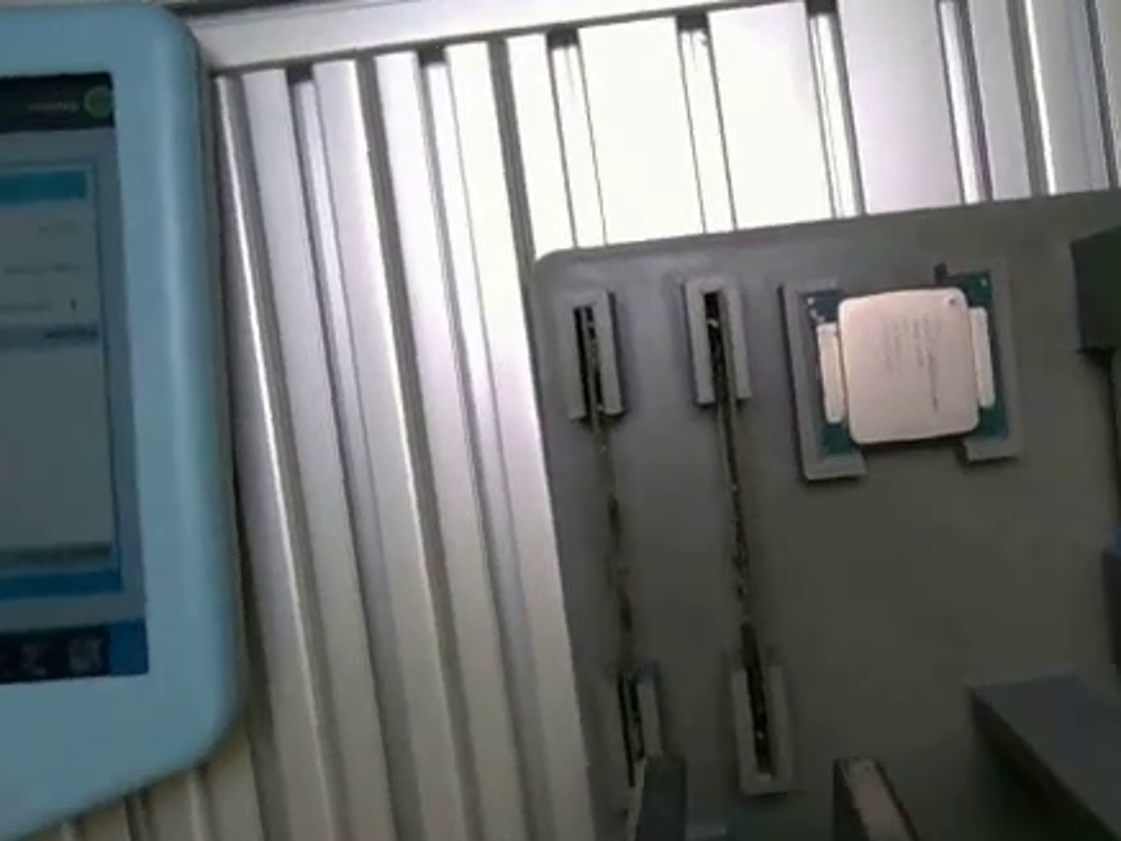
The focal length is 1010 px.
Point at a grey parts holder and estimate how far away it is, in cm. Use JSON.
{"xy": [917, 578], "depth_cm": 30.2}
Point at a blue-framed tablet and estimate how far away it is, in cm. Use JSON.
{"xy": [50, 501], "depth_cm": 27.6}
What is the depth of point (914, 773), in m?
0.303
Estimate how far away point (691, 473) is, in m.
0.301
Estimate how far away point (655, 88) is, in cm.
31.0
